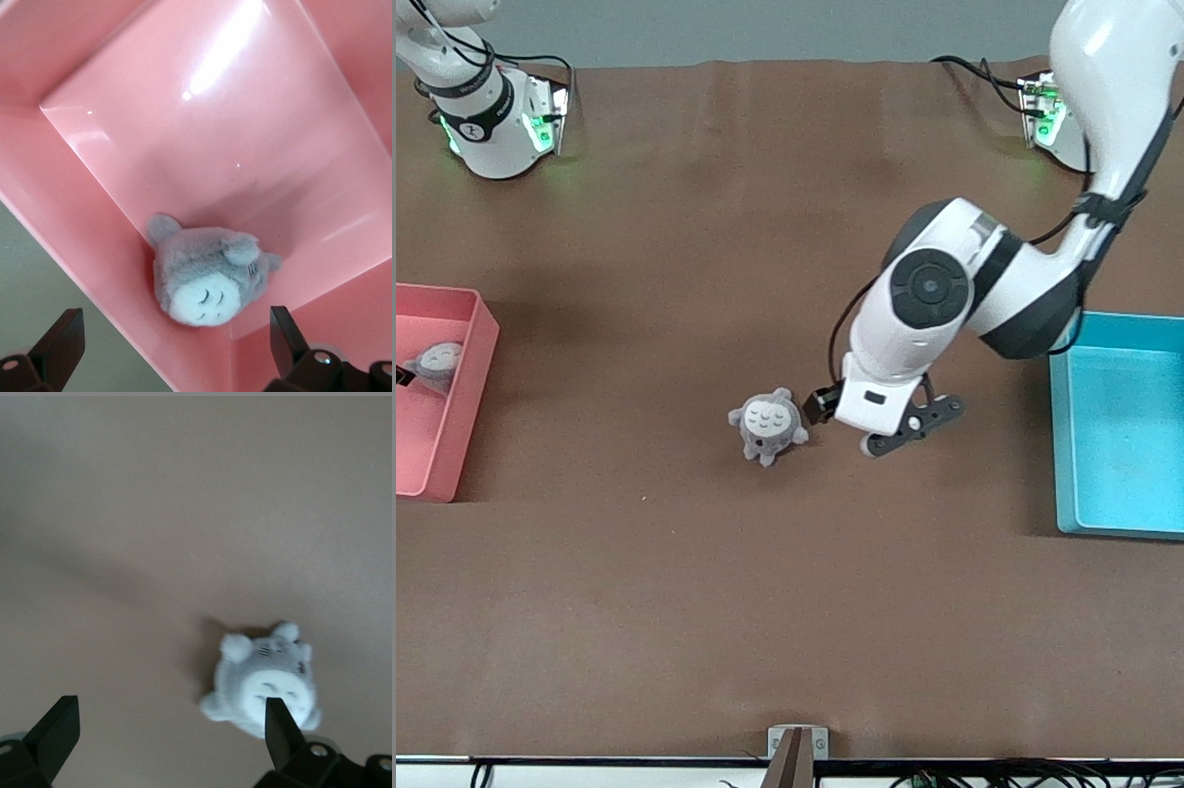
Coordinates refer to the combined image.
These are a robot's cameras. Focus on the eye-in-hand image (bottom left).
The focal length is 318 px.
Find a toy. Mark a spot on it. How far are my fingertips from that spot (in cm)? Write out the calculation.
Where the fingertips would meet: pixel (172, 715), depth: about 16.4 cm
Toy: pixel (263, 678), depth: about 25.9 cm
Ahead = object depth - fingertip depth = 25.9 - 16.4 = 9.5 cm
Right of the fingertips: about 6.9 cm
Down from the fingertips: about 0.6 cm
Straight-line distance = sqrt(ahead^2 + right^2 + down^2) = sqrt(9.5^2 + 6.9^2 + 0.6^2) = 11.8 cm
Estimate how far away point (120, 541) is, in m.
0.28
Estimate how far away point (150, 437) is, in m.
0.26
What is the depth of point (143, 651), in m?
0.31
